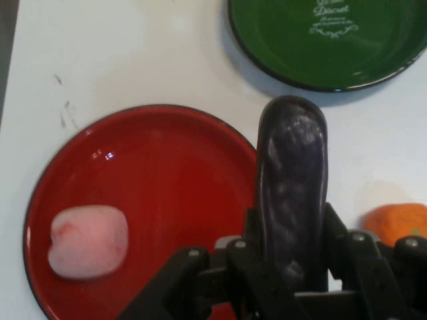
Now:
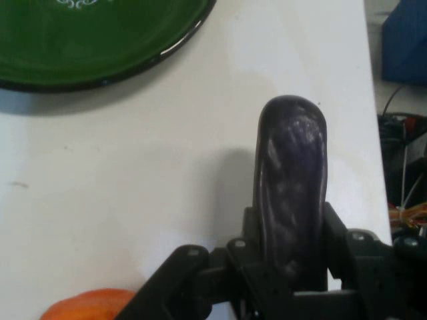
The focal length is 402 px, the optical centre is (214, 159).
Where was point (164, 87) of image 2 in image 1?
[399, 81]
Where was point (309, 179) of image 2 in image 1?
moved
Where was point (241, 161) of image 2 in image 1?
out of view
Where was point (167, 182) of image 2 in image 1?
[413, 141]
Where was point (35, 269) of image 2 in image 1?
[343, 194]
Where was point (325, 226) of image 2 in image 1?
on the gripper
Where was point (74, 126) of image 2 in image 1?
[347, 111]
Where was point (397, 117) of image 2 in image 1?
out of view
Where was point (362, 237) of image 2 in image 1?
on the gripper
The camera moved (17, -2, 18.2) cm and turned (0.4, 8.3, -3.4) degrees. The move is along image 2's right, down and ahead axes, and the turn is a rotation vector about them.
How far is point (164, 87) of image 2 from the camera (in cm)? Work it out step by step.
Same point in image 1: (399, 81)
Lens distortion: small
With the camera's turn undone = (399, 81) rotated by (-0.4, -8.3, 3.4) degrees = (336, 97)
Disparity in x = 336 − 164 = 172 px
Pixels from centre = 336 − 214 = 122 px
Depth = (focal length × move right − pixels from centre × move ahead) / disparity = (402 × 17 − 122 × 18.2) / 172 = (6834 − 2220.4) / 172 = 4613.6 / 172 = 26.8 cm
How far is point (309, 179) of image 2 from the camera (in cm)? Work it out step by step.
Same point in image 1: it moved, so can't triangulate
Estimated depth ≈ 17.0 cm
